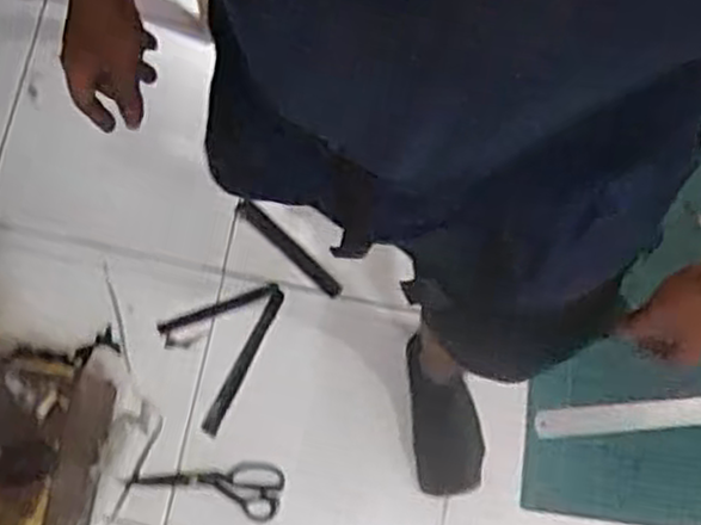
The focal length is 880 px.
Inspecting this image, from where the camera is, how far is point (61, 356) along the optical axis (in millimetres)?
1287

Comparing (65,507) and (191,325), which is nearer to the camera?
(65,507)

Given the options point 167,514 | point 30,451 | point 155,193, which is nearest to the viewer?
point 30,451

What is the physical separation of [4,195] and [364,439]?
683mm

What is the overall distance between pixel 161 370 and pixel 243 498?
9.03 inches

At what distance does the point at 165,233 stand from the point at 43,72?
35.4 cm

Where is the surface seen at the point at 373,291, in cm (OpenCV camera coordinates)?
(3.4, 4.6, 136.6)

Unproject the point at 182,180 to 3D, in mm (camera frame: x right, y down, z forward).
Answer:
(-272, -131, 1402)

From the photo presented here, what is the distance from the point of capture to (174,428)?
1.300 metres

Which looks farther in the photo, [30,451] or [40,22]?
[40,22]

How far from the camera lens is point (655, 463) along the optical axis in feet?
4.389

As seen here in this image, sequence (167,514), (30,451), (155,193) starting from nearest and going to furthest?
(30,451), (167,514), (155,193)

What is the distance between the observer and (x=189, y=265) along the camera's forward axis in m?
1.374

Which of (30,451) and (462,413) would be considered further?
(462,413)

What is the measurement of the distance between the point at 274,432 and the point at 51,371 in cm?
35.7

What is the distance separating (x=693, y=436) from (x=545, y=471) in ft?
0.763

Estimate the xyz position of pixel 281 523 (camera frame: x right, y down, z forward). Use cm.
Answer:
(-10.1, 37.9, 126.7)

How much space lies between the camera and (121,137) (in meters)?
1.404

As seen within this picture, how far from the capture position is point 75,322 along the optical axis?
4.317ft

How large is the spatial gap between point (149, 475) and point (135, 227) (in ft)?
1.267

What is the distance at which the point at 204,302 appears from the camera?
1362mm

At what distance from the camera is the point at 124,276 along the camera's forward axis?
1353 mm

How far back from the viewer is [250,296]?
4.479ft
